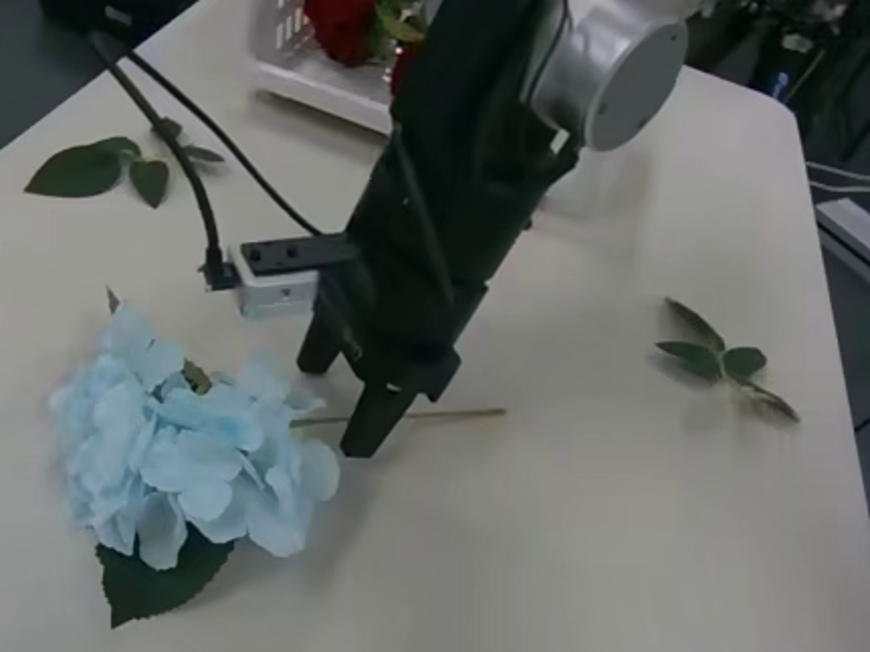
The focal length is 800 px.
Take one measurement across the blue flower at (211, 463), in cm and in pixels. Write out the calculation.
Actual size ≈ 15.7 cm
Opposite edges: (51, 404), (316, 502)
Size in the image = √((316 - 51)² + (502 - 404)²) = 283 px
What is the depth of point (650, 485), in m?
0.549
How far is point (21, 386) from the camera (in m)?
0.485
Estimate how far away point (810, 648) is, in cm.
49.1
